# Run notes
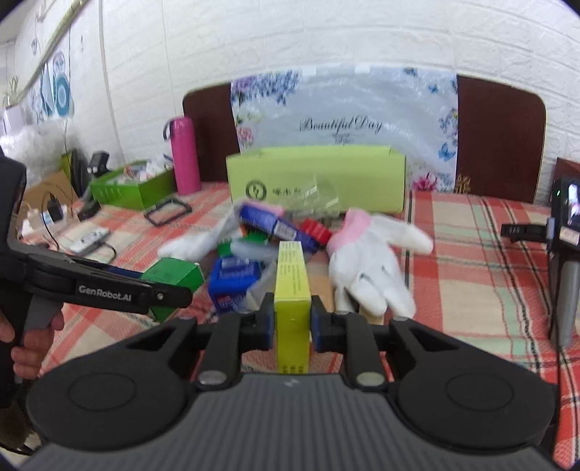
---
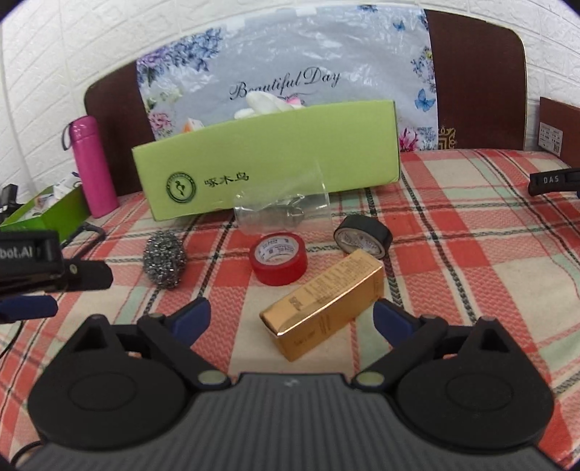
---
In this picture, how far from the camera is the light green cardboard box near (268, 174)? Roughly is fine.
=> 26 centimeters
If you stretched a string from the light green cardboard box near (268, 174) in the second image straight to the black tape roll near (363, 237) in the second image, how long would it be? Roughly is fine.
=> 11 centimeters
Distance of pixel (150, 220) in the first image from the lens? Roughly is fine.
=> 52 centimeters
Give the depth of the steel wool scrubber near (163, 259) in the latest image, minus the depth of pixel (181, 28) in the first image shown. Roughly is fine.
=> -30 centimeters
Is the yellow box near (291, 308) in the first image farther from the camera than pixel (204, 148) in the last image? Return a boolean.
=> false
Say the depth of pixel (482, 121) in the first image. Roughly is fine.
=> 39 centimeters
